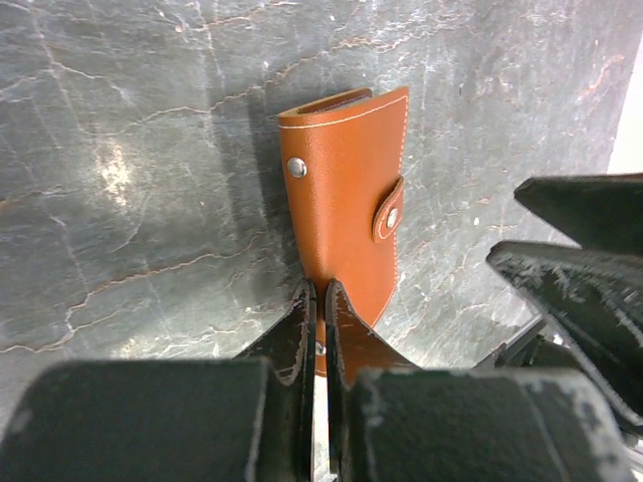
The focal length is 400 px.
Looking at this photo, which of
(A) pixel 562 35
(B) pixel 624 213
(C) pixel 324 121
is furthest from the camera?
(A) pixel 562 35

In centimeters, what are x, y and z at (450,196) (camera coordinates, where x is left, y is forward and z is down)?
(-8.3, 26.5, -3.1)

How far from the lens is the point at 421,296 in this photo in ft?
0.880

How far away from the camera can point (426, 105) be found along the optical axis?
22.0 cm

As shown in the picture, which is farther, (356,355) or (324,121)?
(324,121)

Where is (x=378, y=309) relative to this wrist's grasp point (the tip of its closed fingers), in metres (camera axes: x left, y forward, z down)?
(-0.026, 0.034, 0.012)

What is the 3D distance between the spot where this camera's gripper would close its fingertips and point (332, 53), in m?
0.099

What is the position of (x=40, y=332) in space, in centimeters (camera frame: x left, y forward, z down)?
(8.1, 11.1, 2.6)

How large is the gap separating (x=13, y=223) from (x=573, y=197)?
8.11 inches

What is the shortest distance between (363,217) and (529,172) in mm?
284

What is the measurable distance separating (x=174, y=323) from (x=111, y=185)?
0.053 meters

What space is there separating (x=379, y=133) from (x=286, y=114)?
0.121ft

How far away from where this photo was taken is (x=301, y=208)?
0.130 m

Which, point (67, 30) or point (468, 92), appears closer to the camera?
point (67, 30)

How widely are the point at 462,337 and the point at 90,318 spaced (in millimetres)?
297

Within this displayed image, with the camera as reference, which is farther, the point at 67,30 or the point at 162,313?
the point at 162,313

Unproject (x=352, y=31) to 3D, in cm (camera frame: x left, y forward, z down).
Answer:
(-1.0, 16.7, -9.0)

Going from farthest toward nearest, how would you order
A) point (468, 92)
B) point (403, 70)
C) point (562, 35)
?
point (562, 35)
point (468, 92)
point (403, 70)

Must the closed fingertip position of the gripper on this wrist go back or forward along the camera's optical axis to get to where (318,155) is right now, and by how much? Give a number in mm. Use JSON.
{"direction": "back", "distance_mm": 27}

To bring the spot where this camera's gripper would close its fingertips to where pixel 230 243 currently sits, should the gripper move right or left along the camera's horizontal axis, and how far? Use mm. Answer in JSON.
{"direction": "left", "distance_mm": 35}

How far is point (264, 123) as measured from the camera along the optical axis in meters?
0.147

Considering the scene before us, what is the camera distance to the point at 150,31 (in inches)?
4.43

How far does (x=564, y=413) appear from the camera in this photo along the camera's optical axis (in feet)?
0.101

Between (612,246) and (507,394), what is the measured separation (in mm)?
188

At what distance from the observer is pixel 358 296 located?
6.41 inches

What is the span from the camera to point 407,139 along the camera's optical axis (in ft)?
0.701

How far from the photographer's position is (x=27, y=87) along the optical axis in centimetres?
9.6
